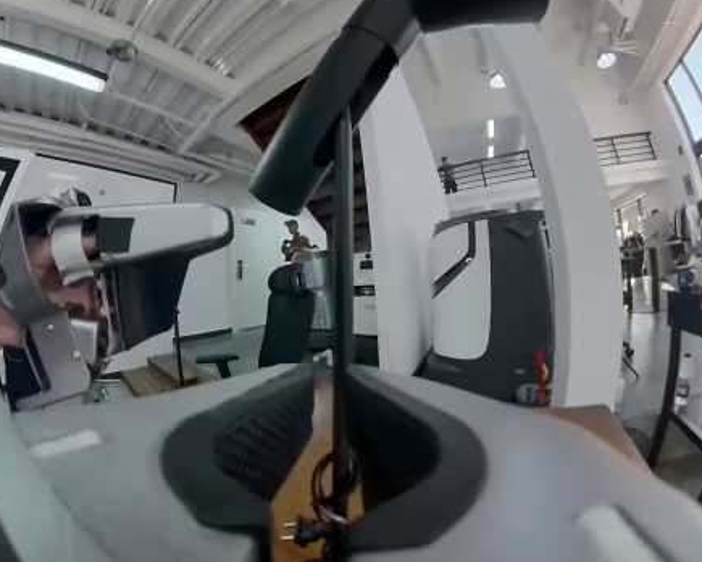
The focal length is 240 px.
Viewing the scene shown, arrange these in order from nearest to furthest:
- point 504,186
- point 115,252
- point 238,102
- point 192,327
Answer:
point 115,252, point 238,102, point 192,327, point 504,186

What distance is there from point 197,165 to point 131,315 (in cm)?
316.1

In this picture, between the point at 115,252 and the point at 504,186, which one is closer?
the point at 115,252

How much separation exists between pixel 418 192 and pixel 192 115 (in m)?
2.434

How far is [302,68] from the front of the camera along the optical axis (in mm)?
1352

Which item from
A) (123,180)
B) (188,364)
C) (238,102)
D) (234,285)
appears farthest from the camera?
(234,285)

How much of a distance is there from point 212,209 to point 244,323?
3958mm

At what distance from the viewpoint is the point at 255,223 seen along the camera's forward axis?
12.441 feet

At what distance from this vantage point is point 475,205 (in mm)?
5517

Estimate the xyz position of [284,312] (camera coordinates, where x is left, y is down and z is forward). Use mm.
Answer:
(335, 165, 1220)

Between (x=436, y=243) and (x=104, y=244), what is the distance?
58.87 inches

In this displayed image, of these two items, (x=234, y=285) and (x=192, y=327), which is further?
(x=234, y=285)

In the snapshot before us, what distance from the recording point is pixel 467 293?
4.243 feet

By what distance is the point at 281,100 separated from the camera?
1785 millimetres

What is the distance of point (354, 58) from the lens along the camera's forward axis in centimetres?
10.8

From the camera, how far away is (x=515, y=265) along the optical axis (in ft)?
3.765

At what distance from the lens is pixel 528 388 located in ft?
3.636

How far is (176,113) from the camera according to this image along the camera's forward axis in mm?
1762

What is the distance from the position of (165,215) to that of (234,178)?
4.019 meters

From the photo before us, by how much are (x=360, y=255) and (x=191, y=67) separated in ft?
6.889

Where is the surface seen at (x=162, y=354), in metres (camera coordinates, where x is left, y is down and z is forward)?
(2.423, 1.041, 2.640)

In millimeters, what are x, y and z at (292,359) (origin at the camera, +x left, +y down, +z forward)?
(279, 389, 1167)

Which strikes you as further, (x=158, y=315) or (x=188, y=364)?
(x=188, y=364)
